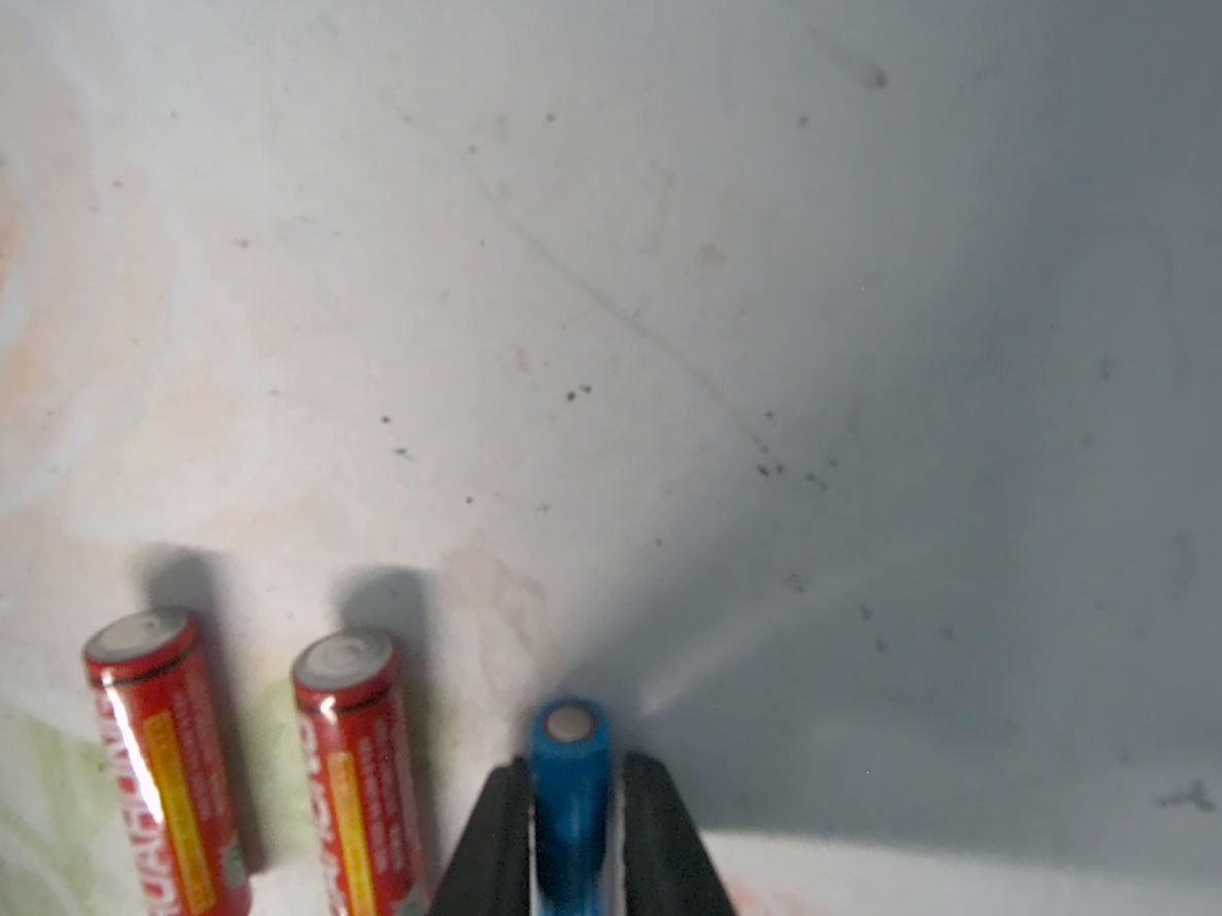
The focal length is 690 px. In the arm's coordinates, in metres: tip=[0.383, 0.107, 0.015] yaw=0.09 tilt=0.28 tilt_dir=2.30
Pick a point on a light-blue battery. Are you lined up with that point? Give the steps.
Light-blue battery: at (574, 731)
Going straight down, the gripper lands at: (555, 783)
Gap right in the image ≈ 0.003 m
Gap up in the image ≈ 0.010 m
Image right, in the arm's axes = (cos(yaw), sin(yaw)) = (cos(0.09), sin(0.09)) = (0.996, 0.090)
Image up, in the arm's axes = (-sin(yaw), cos(yaw)) = (-0.090, 0.996)
Move = gap right × image right + gap up × image up = 0.003 × (0.996, 0.090) + 0.010 × (-0.090, 0.996) = (0.002, 0.010) m
Goal = tip + move = (0.383, 0.107) + (0.002, 0.010) = (0.385, 0.117) m
Length of the move = √(0.002² + 0.010²) = 0.010 m
Lined up (within 0.02 m)? 0.010 < 0.02, so yes
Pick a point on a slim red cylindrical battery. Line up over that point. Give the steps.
Slim red cylindrical battery: at (144, 654)
Going straight down, the gripper lands at: (555, 783)
Gap right in the image ≈ -0.055 m
Gap up in the image ≈ 0.018 m
Image right, in the arm's axes = (cos(yaw), sin(yaw)) = (cos(0.09), sin(0.09)) = (0.996, 0.090)
Image up, in the arm's axes = (-sin(yaw), cos(yaw)) = (-0.090, 0.996)
Move = gap right × image right + gap up × image up = -0.055 × (0.996, 0.090) + 0.018 × (-0.090, 0.996) = (-0.056, 0.013) m
Goal = tip + move = (0.383, 0.107) + (-0.056, 0.013) = (0.327, 0.120) m
Length of the move = √((-0.056)² + 0.013²) = 0.057 m
Lined up before moving (within 0.02 m)? 0.057 ≥ 0.02, so no
